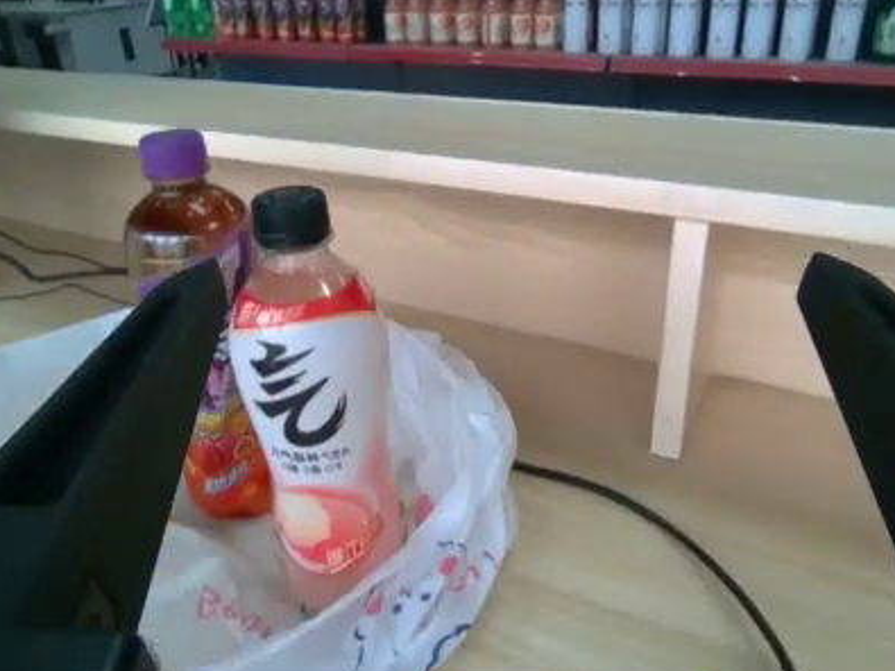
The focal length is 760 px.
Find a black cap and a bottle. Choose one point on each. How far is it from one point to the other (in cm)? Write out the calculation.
Black cap: pixel (288, 209), depth ≈ 28.6 cm
Bottle: pixel (309, 325), depth ≈ 29.2 cm
Gap in the image plane ≈ 4.4 cm
Depth gap = 29.2 - 28.6 = 0.6 cm
Straight-line distance = √(gap in the image plane² + depth gap²) = √(4.4² + 0.6²) = 4.4 cm
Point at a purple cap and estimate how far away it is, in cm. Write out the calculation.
Pixel: (173, 150)
Edge pixels: (139, 155), (207, 155)
Apparent size = 207 - 139 = 68 px
Real size ≈ 3.1 cm
Distance from the camera = focal length · real size / apparent size = 760 · 3.1 / 68 = 34.6 cm
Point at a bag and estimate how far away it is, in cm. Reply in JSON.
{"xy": [227, 629], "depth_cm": 36.1}
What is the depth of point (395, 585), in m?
0.340
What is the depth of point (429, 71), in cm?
219.3
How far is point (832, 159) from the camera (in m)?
0.415
